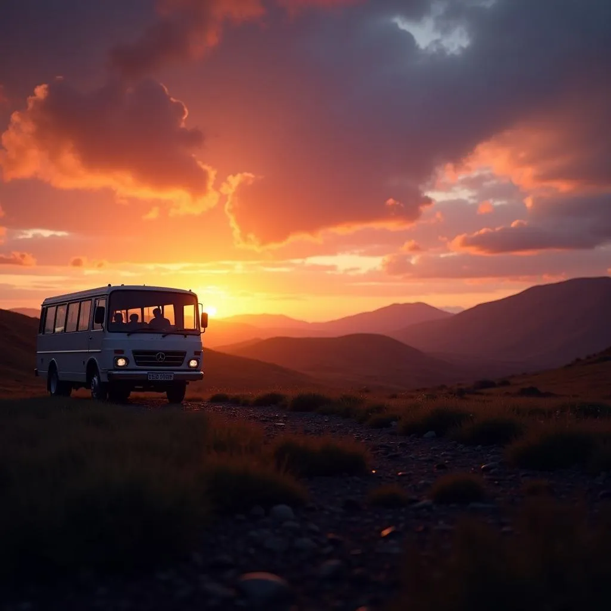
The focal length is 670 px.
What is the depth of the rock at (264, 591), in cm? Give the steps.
Endpoints: (239, 591), (291, 591)
Actual size ≈ 34.6 cm
Apparent size = 291 - 239 = 52 px
Distance from the camera = focal length × actual size / apparent size = 670 × 34.6 / 52 = 445.8 cm
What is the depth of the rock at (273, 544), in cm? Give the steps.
Endpoints: (264, 541), (287, 547)
Actual size ≈ 20.5 cm
Apparent size = √((287 - 264)² + (547 - 541)²) = 24 px
Distance from the camera = focal length × actual size / apparent size = 670 × 20.5 / 24 = 572.3 cm
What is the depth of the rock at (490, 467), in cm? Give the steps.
Endpoints: (480, 469), (498, 466)
Actual size ≈ 24.3 cm
Apparent size = √((498 - 480)² + (469 - 466)²) = 18 px
Distance from the camera = focal length × actual size / apparent size = 670 × 24.3 / 18 = 904.5 cm
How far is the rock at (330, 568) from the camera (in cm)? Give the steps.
Endpoints: (318, 569), (342, 569)
Actual size ≈ 18.1 cm
Apparent size = 342 - 318 = 24 px
Distance from the camera = focal length × actual size / apparent size = 670 × 18.1 / 24 = 505.3 cm
